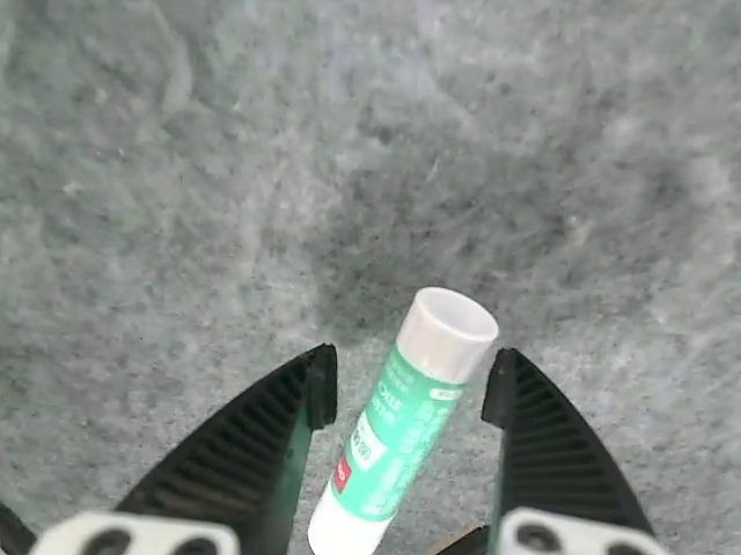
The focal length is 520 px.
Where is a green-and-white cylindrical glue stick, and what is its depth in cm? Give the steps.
Pixel: (397, 428)
Edge pixels: (361, 411), (431, 444)
Size in the image = √((431 - 361)² + (444 - 411)²) = 77 px
Actual size ≈ 1.7 cm
Depth = focal length · actual size / size in the image = 520 · 1.7 / 77 = 11.5 cm
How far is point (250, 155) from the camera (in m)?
0.110
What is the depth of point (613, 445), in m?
0.146
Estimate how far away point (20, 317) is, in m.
0.126
